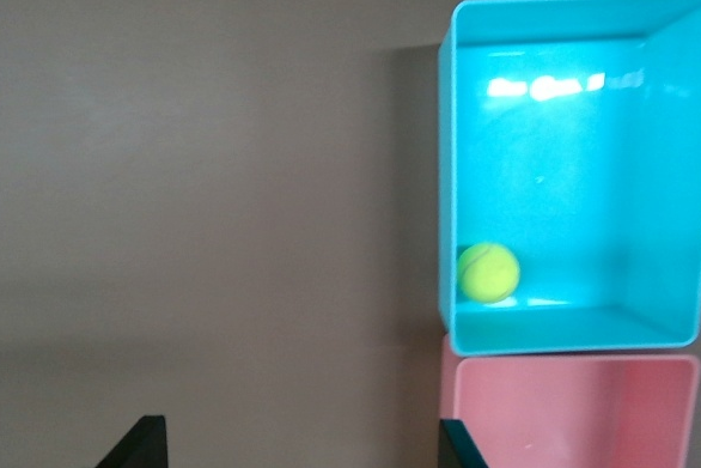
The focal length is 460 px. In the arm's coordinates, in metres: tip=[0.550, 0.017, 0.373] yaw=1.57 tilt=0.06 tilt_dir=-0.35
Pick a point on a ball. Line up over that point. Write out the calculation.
Ball: at (487, 273)
Spot straight below the gripper: (330, 255)
Error right in the picture ≈ 0.162 m
Error up in the picture ≈ -0.011 m
Picture right, in the arm's axes = (cos(yaw), sin(yaw)) = (cos(1.57), sin(1.57)) = (0.001, 1.000)
Picture up, in the arm's axes = (-sin(yaw), cos(yaw)) = (-1.000, 0.001)
Move = error right * picture right + error up * picture up = 0.162 * (0.001, 1.000) + (-0.011) * (-1.000, 0.001) = (0.011, 0.162) m
Goal = tip + move = (0.550, 0.017) + (0.011, 0.162) = (0.561, 0.179) m
Length of the move = sqrt(0.011^2 + 0.162^2) = 0.162 m
Lined up before moving (within 0.02 m)? 0.162 >= 0.02, so no
